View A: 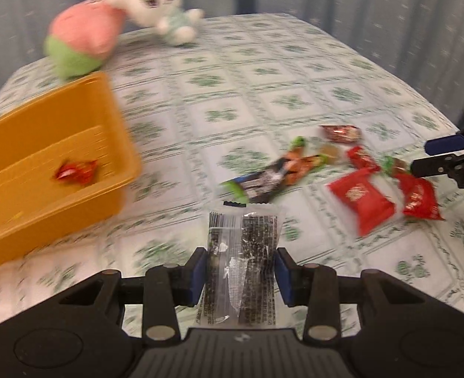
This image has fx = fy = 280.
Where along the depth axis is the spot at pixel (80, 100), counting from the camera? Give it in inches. 12.1 in.
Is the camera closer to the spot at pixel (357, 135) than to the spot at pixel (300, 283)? No.
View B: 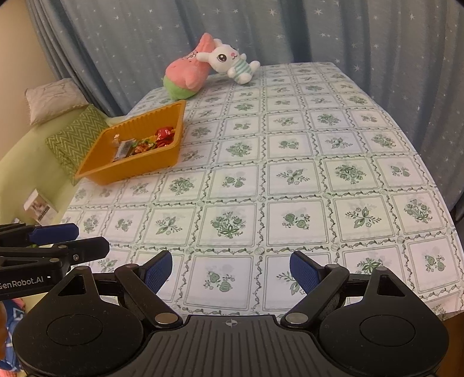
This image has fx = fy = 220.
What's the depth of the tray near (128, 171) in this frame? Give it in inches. 17.5 in.
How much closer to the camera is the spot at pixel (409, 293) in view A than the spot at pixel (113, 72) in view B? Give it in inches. 42.8 in.
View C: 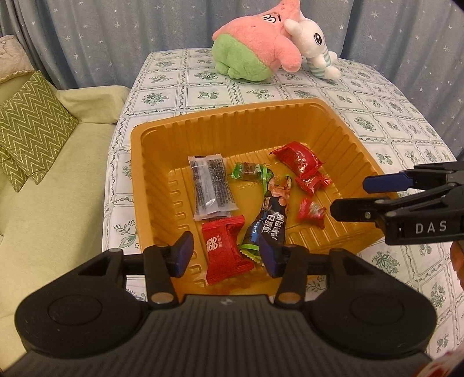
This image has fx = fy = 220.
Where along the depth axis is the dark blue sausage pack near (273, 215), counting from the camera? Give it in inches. 8.7 in.
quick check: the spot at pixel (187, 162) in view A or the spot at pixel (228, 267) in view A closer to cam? The spot at pixel (228, 267) in view A.
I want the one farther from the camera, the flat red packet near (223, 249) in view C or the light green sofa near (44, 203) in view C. The light green sofa.
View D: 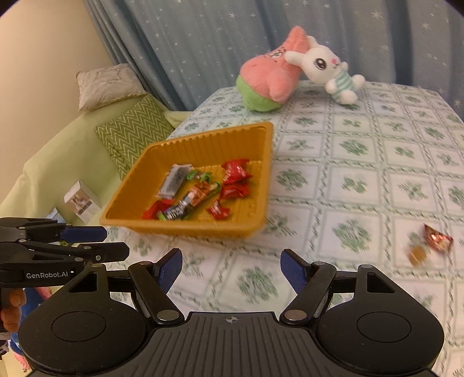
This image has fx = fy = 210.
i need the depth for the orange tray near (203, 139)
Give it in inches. 15.4 in.
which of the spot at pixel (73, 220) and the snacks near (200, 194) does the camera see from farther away The spot at pixel (73, 220).
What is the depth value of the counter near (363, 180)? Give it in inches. 11.3 in.
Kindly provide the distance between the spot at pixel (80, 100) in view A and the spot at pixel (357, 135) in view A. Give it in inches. 13.8 in.
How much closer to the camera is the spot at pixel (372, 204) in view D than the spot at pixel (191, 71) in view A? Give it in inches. 6.4 in.
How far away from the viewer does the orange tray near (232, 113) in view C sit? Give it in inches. 10.1 in.
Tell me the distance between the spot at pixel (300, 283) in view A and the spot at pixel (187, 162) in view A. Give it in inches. 8.7 in.
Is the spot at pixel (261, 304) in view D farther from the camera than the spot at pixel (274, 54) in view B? No.
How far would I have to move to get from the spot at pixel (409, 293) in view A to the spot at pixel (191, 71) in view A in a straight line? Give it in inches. 17.0 in.
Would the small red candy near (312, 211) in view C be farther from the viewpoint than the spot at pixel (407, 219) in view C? Yes.
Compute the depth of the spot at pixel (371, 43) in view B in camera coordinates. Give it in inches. 24.3 in.
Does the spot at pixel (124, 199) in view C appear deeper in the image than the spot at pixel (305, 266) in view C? Yes.
